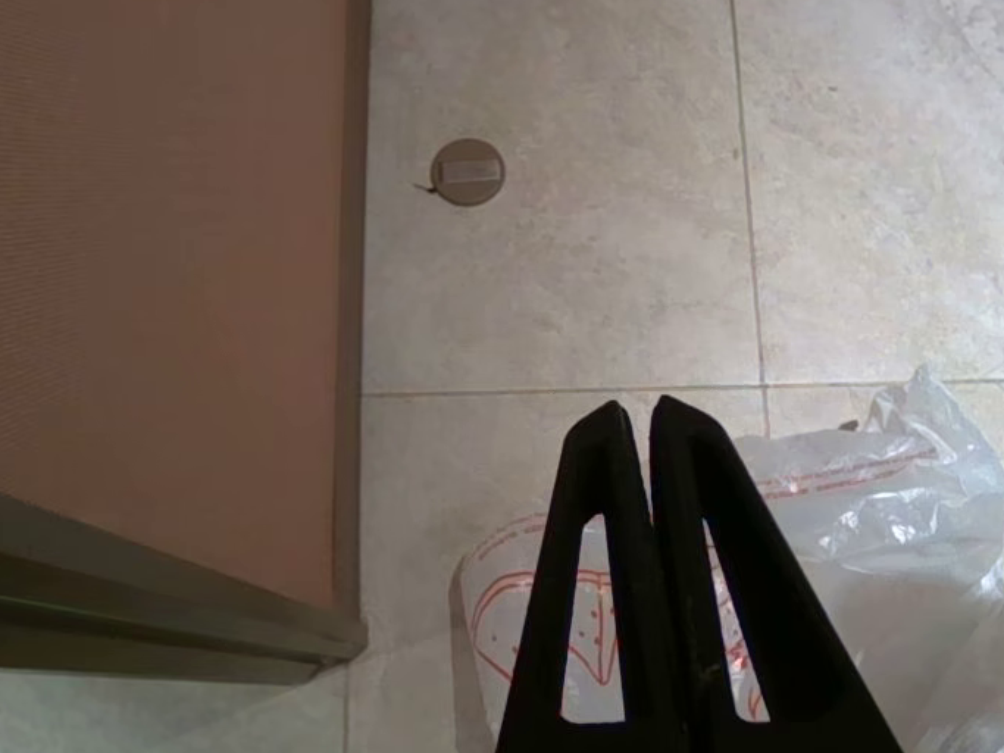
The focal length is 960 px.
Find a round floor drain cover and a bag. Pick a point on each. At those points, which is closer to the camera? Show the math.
Round floor drain cover: at (468, 166), depth ≈ 74.6 cm
Bag: at (885, 494), depth ≈ 57.4 cm
Depths: 57.4 < 74.6
Answer: bag
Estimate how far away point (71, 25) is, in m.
0.30
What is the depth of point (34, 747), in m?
0.63
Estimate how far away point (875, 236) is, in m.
0.73
